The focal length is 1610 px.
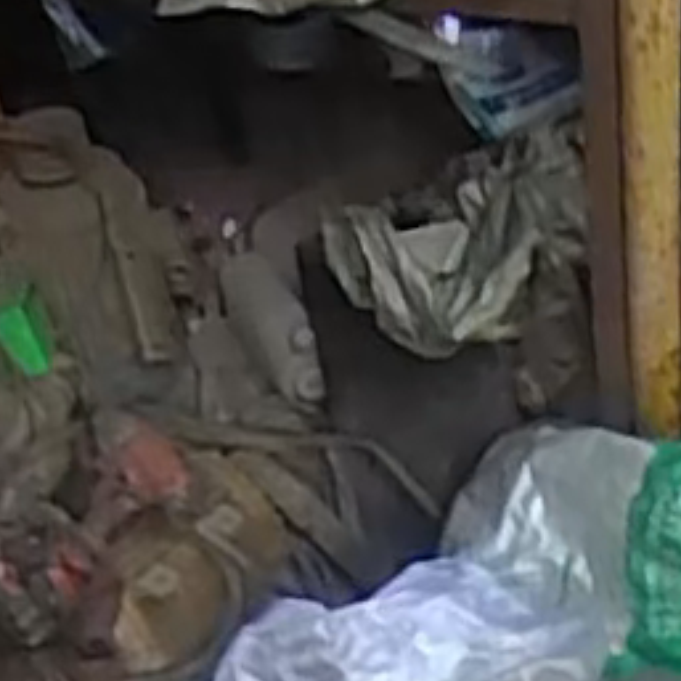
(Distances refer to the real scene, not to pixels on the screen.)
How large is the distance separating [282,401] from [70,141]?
1.404ft

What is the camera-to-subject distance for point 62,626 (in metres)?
1.594

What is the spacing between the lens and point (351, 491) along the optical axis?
1.955 m

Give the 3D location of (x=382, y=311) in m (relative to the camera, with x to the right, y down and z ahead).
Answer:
(0.044, -0.030, 1.669)

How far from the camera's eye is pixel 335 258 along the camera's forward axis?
1749 millimetres

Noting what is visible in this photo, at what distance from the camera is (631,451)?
1514 mm

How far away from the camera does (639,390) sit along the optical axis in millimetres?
1551

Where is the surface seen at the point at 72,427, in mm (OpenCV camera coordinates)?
(-308, 102, 1881)

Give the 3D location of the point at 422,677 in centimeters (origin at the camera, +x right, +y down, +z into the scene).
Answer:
(6.8, 27.9, 132.4)

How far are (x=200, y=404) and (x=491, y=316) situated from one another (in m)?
0.572

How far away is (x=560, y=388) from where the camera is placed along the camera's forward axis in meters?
1.811

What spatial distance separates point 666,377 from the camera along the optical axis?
155.7cm

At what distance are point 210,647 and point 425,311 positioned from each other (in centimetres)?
42.4

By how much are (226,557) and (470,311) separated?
1.225 feet

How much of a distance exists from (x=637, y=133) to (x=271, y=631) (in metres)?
0.548

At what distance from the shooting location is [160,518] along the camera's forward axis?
1662 millimetres

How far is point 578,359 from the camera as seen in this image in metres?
1.790
